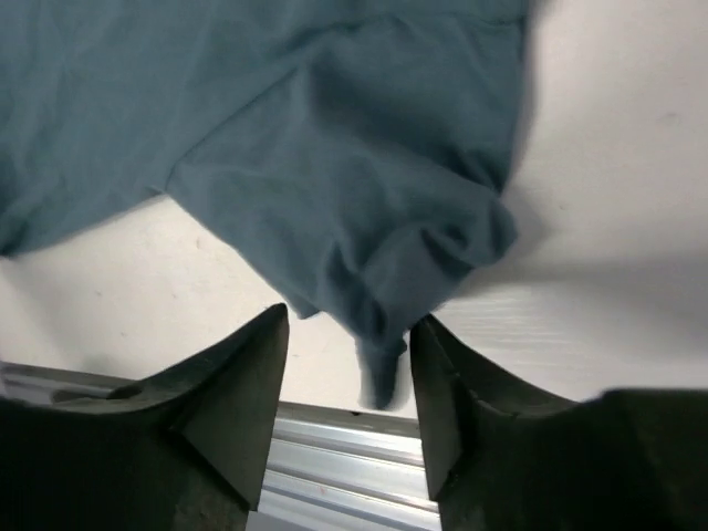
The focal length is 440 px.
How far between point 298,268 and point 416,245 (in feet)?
0.223

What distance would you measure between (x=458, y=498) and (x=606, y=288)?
112mm

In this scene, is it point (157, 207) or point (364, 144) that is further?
point (157, 207)

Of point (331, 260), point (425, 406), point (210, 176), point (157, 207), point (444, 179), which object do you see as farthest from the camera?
point (157, 207)

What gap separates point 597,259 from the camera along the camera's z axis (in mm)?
152

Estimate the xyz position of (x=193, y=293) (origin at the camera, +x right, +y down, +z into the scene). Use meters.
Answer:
(-0.116, 0.021, 0.296)

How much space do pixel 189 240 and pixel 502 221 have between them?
200mm

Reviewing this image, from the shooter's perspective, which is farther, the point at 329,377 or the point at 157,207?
the point at 157,207

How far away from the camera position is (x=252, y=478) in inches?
4.16

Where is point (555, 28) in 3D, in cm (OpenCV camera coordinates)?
(6.1, -7.5, 13.7)

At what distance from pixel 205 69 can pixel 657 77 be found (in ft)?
0.623

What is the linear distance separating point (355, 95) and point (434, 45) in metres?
0.037

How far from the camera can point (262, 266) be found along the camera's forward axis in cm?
22.3

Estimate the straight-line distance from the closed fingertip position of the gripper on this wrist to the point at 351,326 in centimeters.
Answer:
3.2

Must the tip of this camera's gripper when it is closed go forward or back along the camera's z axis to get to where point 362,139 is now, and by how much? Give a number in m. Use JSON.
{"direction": "forward", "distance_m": 0.025}

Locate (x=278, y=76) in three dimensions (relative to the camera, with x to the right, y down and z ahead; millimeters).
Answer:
(-38, -84, 195)

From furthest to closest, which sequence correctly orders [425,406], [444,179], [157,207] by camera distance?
[157,207]
[444,179]
[425,406]

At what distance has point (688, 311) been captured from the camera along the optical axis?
0.142 m

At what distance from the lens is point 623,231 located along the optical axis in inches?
5.70

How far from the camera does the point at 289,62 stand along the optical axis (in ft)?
0.617

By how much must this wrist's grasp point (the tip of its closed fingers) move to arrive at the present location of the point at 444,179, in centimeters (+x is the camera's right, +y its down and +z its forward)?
(3.5, -4.9, 1.1)

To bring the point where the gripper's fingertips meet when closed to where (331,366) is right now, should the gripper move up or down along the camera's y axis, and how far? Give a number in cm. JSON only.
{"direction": "down", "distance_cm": 3.9}

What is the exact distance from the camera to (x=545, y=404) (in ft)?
0.223

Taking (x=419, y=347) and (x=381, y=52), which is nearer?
(x=419, y=347)

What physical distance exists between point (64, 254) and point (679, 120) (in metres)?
0.448

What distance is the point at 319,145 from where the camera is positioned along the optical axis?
183mm

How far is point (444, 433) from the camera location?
0.084 metres
